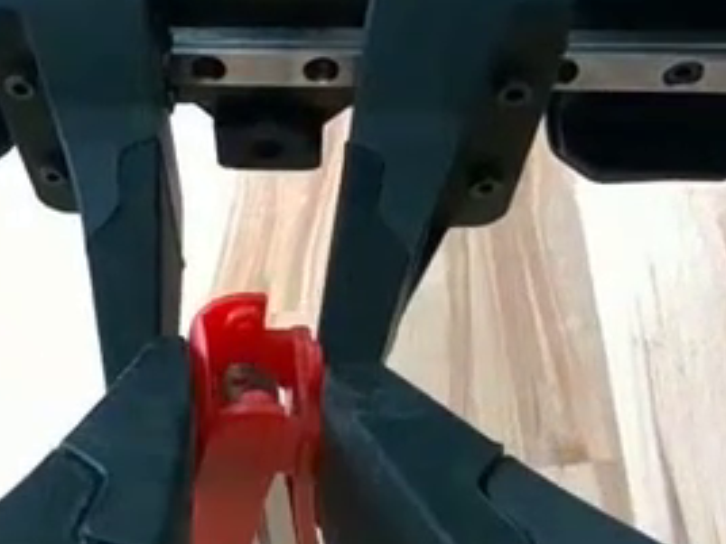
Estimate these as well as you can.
Question: Which lies at a shorter distance from the camera: the surface at (445, 179) or the surface at (142, 539)? Tell me briefly.
Answer: It looks like the surface at (142, 539) is nearer.

Question: distance from camera to the surface at (223, 90) (mm)? Roughly is fine. Tell me briefly.
Answer: Roughly 167 mm.

Question: What distance separates the surface at (532, 44) from the camera (mm)? Roughly is fine. Tell me briefly.
Answer: The camera is 138 mm from the surface at (532, 44).

Question: Depth to the surface at (345, 461), please. Give it in mm. Roughly is fine. Tell me briefly.
Answer: The surface at (345, 461) sits about 85 mm away.

Question: What is the direct line distance between the surface at (532, 44) and the surface at (445, 179) (mm)? Roughly is fine. Tell me briefly.
Answer: It comes to 25 mm.

Question: Range to the surface at (396, 87) (mm)? Roughly is fine. Tell me briefly.
Answer: Around 133 mm.

